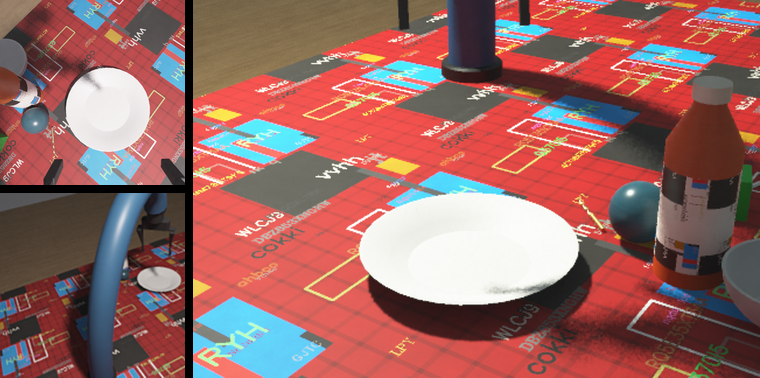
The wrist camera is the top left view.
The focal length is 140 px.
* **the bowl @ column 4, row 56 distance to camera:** 14.7 in.
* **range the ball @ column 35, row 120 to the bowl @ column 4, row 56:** 8.1 in.
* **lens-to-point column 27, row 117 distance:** 11.4 in.
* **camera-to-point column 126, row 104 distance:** 13.1 in.
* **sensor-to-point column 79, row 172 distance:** 12.3 in.
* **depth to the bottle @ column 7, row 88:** 9.0 in.
